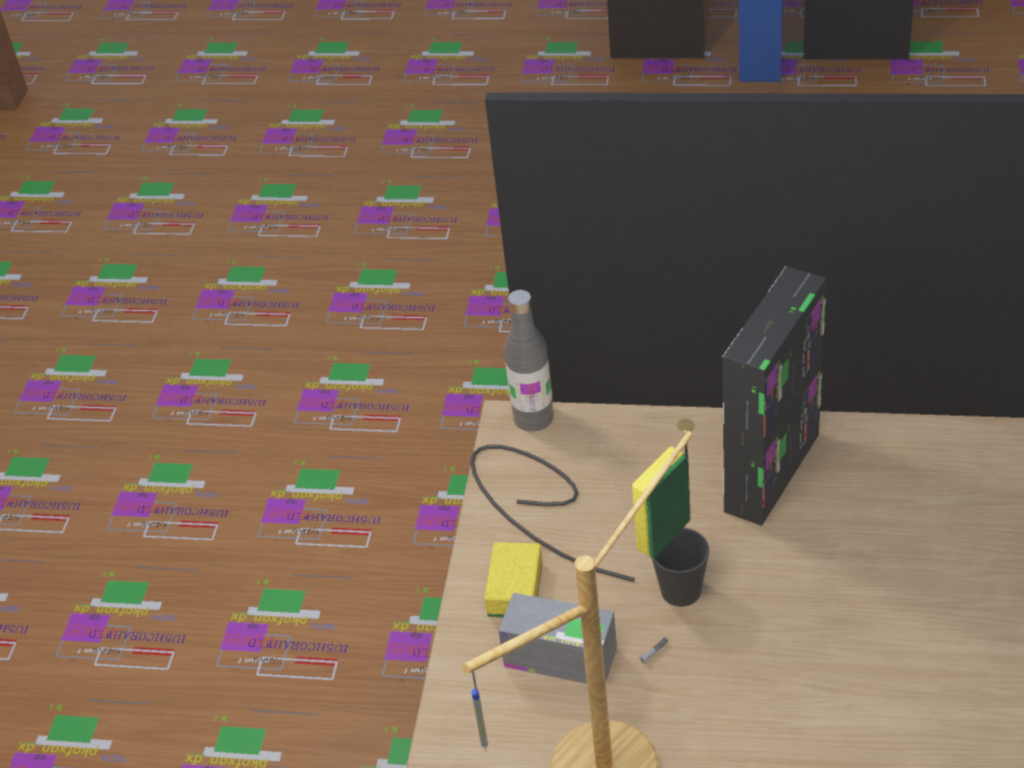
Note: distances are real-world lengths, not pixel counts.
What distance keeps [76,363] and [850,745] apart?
7.286 feet

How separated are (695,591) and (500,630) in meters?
0.264

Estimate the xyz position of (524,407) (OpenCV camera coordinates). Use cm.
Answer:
(1.8, 3.3, 241.4)

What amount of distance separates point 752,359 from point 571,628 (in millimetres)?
399

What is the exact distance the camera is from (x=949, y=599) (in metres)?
2.164

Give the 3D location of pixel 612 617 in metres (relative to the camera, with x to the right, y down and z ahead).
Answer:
(0.124, 0.289, 2.100)

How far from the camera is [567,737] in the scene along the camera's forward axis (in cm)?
205.1

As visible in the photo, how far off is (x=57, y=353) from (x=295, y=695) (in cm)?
113.6

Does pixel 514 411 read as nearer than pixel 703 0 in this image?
Yes

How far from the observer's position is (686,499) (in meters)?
1.882

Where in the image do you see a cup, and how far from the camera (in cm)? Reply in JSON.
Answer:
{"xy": [682, 568], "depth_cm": 222.0}

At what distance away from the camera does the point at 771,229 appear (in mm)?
2583

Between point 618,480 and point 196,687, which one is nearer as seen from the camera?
point 618,480

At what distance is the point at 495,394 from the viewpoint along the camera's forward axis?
138.84 inches

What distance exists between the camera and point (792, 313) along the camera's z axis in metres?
2.145

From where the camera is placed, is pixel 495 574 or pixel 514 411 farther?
pixel 514 411

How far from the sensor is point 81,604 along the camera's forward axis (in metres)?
3.220

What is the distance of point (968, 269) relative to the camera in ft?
8.478
